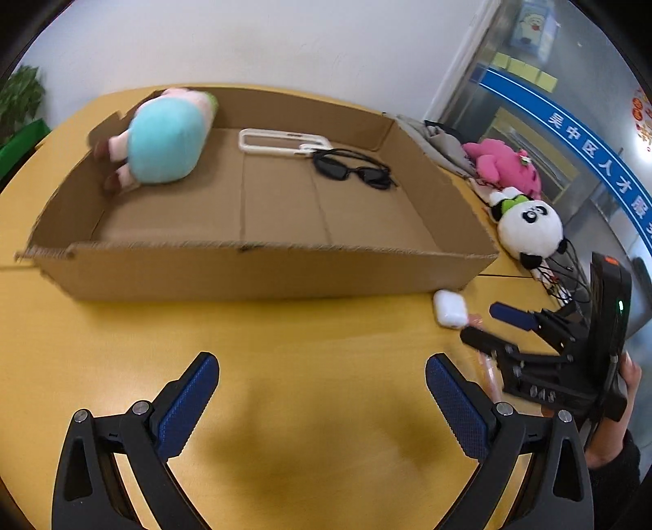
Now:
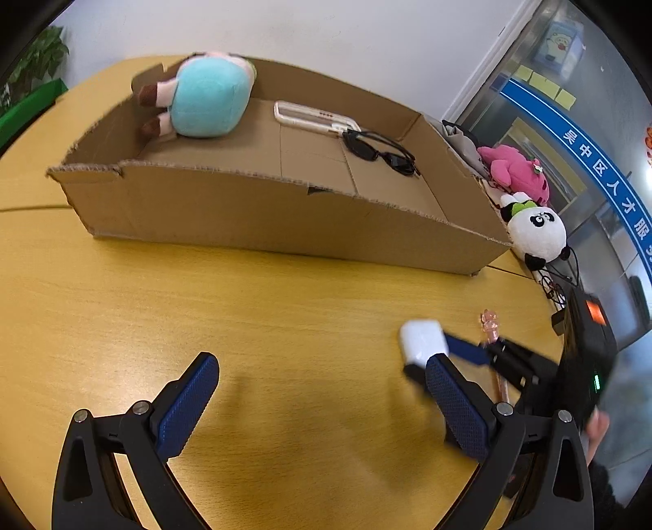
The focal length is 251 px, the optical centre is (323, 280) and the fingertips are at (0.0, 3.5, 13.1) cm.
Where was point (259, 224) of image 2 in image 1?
[208, 281]
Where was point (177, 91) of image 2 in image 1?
[130, 143]
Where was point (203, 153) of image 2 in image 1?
[166, 200]
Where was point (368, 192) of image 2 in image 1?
[337, 221]
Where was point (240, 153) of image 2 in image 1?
[201, 195]
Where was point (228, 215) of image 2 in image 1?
[176, 277]
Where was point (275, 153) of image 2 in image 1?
[235, 191]
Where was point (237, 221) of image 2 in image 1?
[186, 281]
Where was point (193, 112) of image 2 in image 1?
[150, 161]
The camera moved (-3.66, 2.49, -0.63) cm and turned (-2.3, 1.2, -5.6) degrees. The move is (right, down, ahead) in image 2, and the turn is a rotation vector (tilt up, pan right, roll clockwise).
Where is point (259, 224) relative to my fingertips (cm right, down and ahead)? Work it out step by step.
Same point in image 1: (208, 281)
Lens distortion: too large to triangulate
Estimated depth ≈ 16.1 cm
Right of the camera = (x − centre x) × depth ÷ focal length = (259 − 323) × 16.1 ÷ 251 = -4.1 cm
Down from the camera = (y − centre y) × depth ÷ focal length = (224 − 280) × 16.1 ÷ 251 = -3.6 cm
Offset = (right, down, depth) − fingertips = (-4.1, -3.6, 16.1) − (0.0, 3.5, 13.1) = (-4.1, -7.1, 3.0) cm
Between the fingers? no
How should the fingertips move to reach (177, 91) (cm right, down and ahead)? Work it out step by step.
Same point in image 1: (130, 143)
Lens distortion: too large to triangulate
Estimated depth ≈ 16.0 cm
Right of the camera ≈ -14.3 cm
Down from the camera ≈ -18.5 cm
Offset = (right, down, depth) − fingertips = (-14.3, -18.5, 16.0) − (0.0, 3.5, 13.1) = (-14.3, -22.0, 2.9) cm
Between the fingers? no
